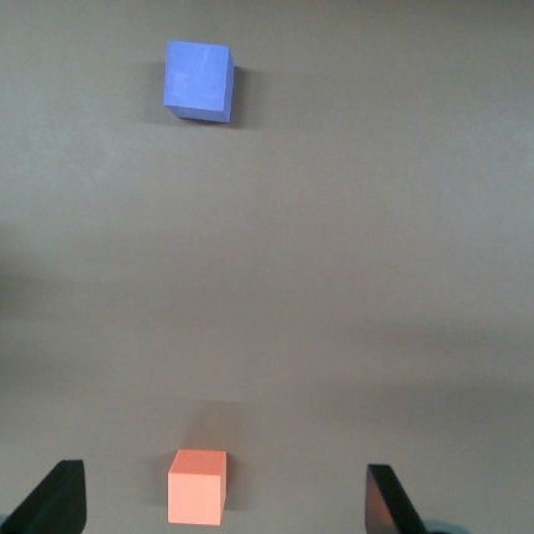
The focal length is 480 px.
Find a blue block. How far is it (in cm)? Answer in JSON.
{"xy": [199, 68], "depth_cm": 45.2}
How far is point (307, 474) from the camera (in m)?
0.584
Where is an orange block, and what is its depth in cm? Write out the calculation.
Pixel: (197, 476)
Edge pixels: (197, 450), (197, 523)
Apparent span = 523 - 450 = 73 px
True span ≈ 8.0 cm
Depth = focal length * true span / apparent span = 480 * 8.0 / 73 = 52.6 cm
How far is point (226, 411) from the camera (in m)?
0.574
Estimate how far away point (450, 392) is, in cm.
56.1
